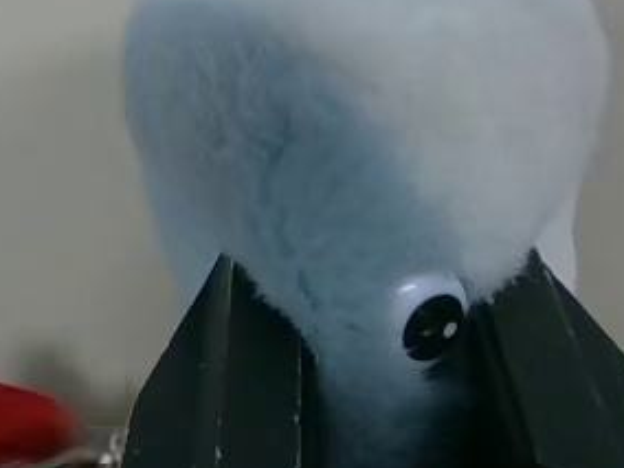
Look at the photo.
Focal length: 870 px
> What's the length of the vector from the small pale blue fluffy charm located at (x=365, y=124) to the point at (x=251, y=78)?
Roughly 1.0 cm.
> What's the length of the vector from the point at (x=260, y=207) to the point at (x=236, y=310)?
Roughly 0.8 cm.
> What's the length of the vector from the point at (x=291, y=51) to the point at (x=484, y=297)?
Roughly 2.4 cm.
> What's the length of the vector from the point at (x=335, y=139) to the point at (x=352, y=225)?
Roughly 0.7 cm.
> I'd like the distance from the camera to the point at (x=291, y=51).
Roughly 6.8 cm.
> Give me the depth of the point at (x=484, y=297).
Roughly 6.9 cm.
